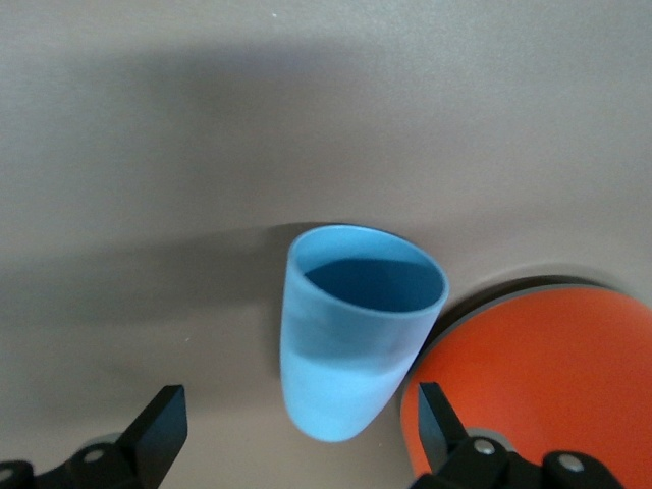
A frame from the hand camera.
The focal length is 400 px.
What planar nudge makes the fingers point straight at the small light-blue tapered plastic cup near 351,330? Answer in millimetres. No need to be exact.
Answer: 21 mm to the right, 23 mm up
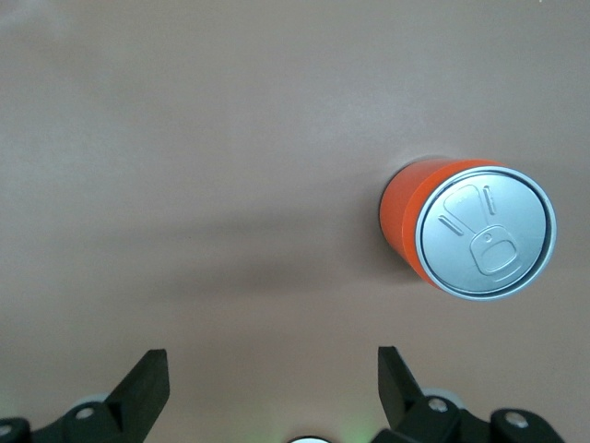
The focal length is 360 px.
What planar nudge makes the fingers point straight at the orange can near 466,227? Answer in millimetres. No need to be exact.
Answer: 219 mm to the right, 23 mm up
